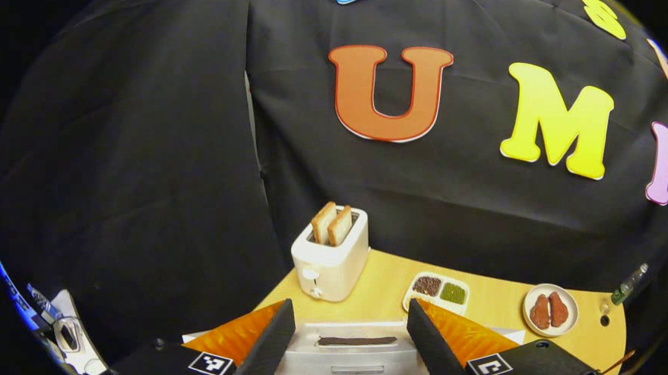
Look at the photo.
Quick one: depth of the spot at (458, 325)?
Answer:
9.6 centimeters
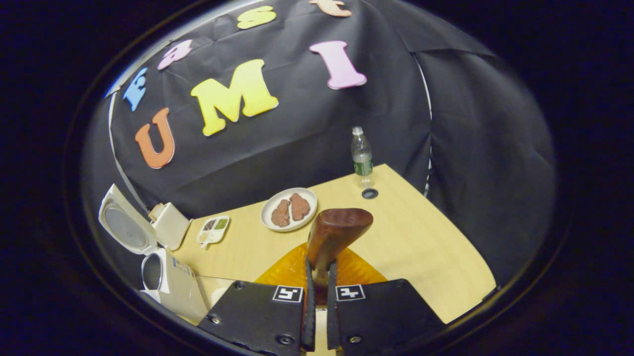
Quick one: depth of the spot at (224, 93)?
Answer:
48.5 centimeters
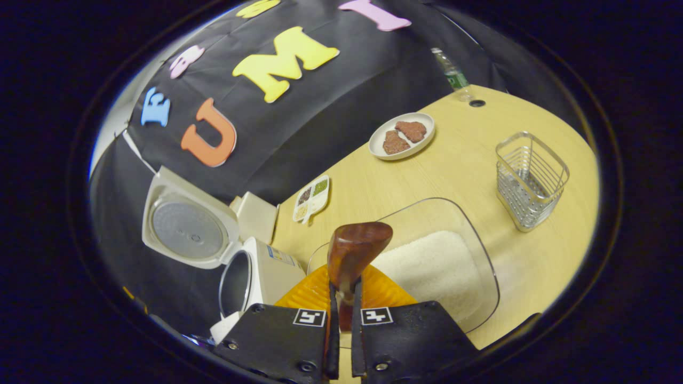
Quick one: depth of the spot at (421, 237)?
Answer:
25.0 centimeters
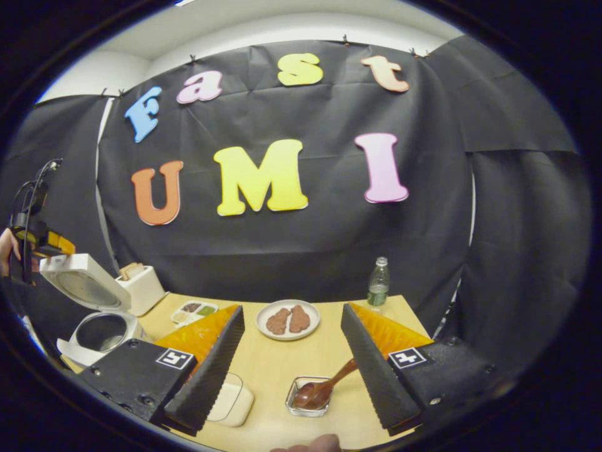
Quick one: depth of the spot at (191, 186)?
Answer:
73.4 centimeters
